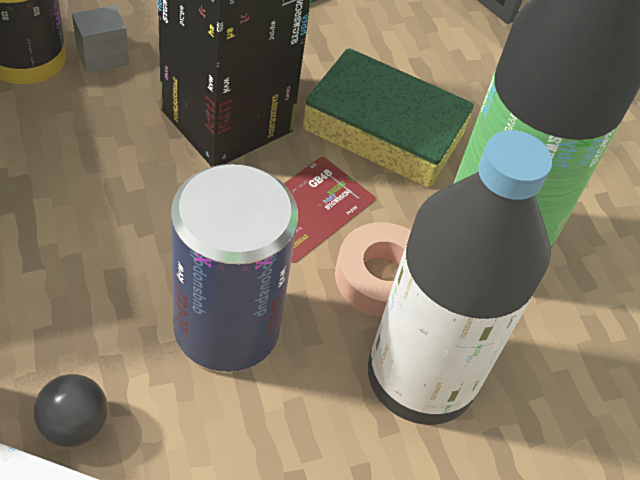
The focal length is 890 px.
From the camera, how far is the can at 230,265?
approx. 17.6 inches

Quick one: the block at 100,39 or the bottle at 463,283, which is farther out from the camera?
the block

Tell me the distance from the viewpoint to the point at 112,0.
approx. 28.8 inches

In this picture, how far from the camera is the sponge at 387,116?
approx. 25.4 inches

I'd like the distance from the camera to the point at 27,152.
approx. 24.6 inches

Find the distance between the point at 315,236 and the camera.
approx. 24.0 inches

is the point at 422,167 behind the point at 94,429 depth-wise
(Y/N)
Y

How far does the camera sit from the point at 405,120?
approx. 25.4 inches

